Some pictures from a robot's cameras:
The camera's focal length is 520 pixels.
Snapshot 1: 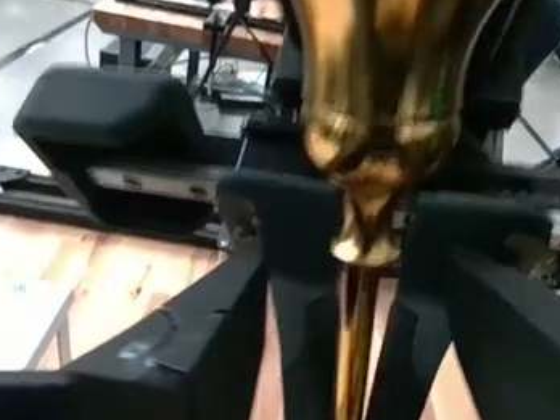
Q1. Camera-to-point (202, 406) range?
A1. 66mm.

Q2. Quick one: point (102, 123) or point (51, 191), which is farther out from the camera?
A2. Point (51, 191).

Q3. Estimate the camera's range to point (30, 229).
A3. 661mm.

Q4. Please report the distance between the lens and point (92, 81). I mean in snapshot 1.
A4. 137mm.

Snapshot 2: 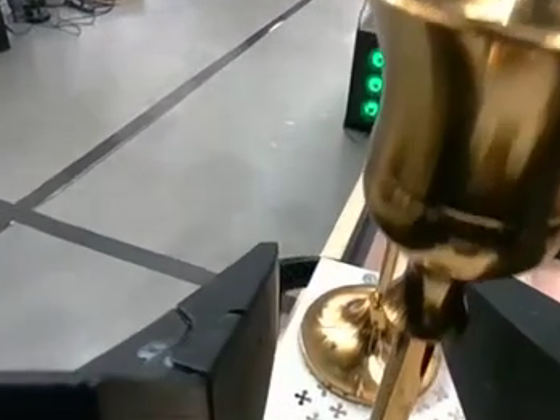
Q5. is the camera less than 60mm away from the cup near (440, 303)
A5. No.

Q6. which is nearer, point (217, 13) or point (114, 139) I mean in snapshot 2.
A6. Point (114, 139).

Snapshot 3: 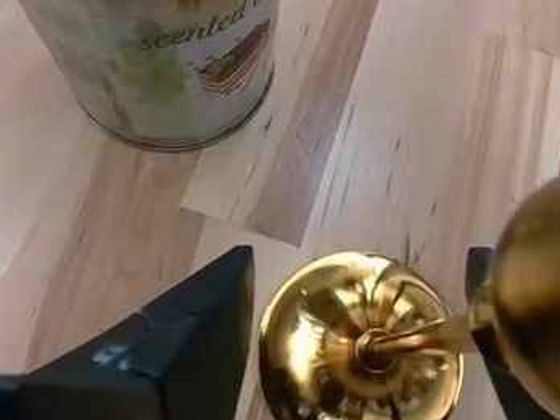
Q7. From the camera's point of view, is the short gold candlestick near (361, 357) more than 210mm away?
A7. No.

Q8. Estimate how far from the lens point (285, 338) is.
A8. 173mm.

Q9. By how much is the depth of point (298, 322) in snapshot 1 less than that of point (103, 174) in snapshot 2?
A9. 1942mm.

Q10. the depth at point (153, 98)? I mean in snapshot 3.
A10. 157mm.

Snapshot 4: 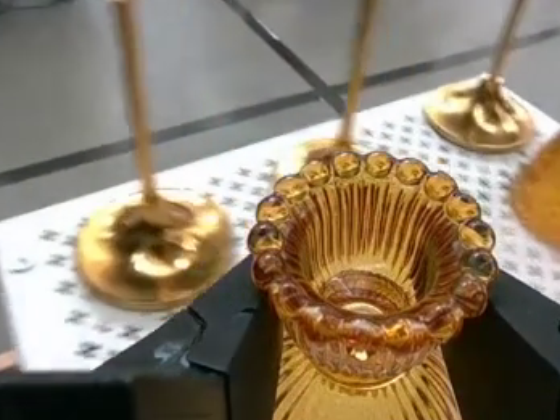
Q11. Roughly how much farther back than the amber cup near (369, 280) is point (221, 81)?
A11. 2050mm.

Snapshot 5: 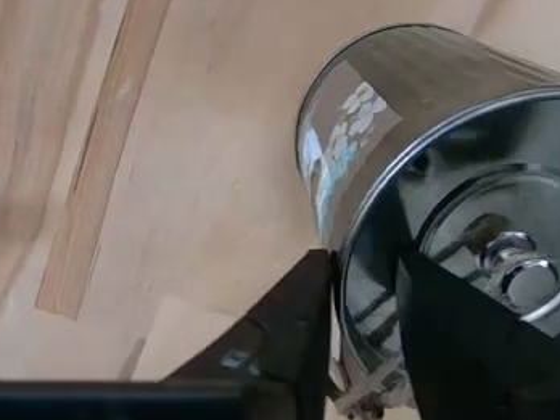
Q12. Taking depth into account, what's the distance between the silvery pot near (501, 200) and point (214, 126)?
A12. 97mm.

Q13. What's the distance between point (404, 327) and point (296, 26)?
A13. 100mm.

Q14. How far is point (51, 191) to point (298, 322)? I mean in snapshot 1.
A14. 661mm.

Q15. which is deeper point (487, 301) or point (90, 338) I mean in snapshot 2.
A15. Point (90, 338).

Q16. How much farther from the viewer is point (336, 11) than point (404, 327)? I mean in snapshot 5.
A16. 61mm.

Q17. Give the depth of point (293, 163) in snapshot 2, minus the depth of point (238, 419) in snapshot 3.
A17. 2010mm.

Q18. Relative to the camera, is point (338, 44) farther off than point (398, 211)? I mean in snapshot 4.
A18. Yes.

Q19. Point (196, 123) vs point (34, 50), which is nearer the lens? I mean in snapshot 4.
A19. Point (196, 123).

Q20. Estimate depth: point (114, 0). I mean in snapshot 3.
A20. 114mm.

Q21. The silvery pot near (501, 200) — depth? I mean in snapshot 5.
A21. 99mm.

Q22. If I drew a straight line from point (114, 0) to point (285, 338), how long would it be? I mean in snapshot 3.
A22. 113mm.

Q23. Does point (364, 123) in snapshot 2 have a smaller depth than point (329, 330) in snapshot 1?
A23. No.

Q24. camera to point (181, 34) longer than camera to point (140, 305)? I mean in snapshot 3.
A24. No.

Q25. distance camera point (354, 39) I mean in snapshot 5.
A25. 156mm.

